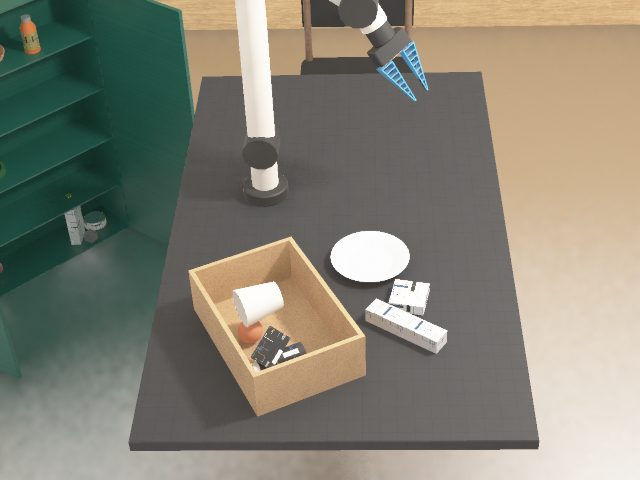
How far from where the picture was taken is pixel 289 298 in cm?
271.0

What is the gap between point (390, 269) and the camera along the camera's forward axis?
2773 mm

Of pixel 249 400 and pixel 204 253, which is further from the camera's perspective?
pixel 204 253

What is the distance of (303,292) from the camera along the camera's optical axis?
271.5 centimetres

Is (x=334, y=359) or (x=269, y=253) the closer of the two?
(x=334, y=359)

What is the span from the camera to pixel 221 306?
2.697 metres

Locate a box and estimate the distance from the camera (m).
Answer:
(409, 296), 2.663 m

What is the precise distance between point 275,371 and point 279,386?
0.049 meters

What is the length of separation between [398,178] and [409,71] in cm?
134.8

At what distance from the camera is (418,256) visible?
2.815 meters

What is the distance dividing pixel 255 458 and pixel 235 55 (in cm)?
243.0

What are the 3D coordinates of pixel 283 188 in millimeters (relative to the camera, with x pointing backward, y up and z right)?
(-2993, 135, -96)

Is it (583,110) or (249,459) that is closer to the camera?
(249,459)

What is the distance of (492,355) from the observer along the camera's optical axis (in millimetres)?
2544

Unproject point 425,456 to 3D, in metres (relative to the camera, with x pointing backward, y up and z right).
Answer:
(-3.475, -0.659, 0.321)

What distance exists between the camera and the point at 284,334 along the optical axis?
2.515 meters

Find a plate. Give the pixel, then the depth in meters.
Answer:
[370, 256], 2.816 meters

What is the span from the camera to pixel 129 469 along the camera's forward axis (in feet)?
11.413

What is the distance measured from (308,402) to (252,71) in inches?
32.54
